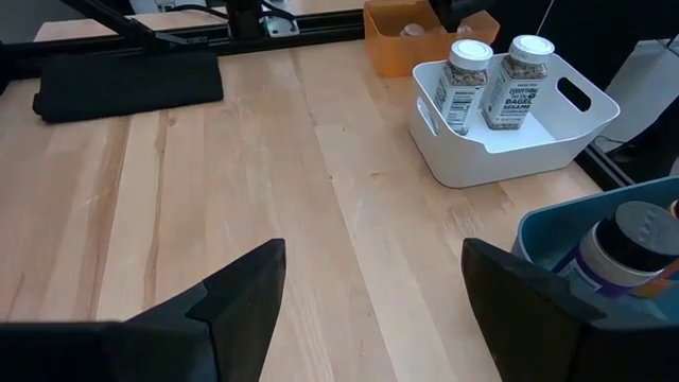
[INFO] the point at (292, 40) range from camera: 0.574 metres.
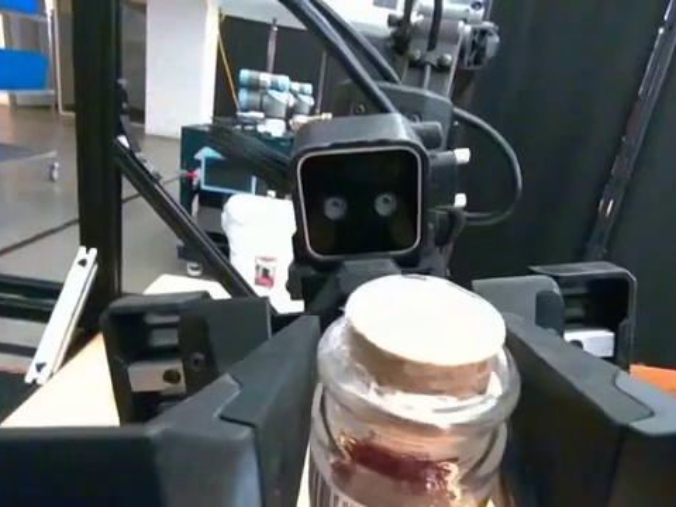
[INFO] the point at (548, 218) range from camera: 1.227 metres.
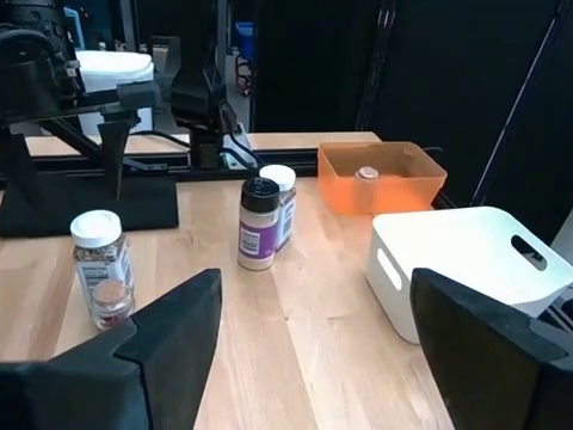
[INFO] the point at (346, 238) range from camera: 0.560 metres.
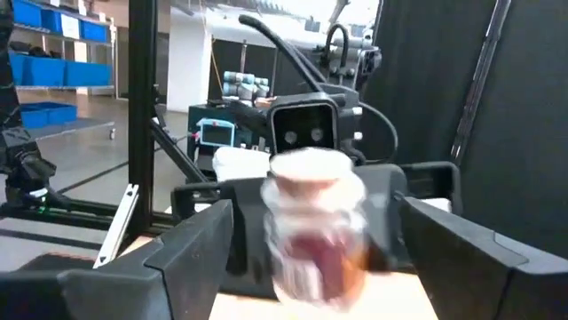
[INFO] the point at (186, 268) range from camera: 0.070 metres.
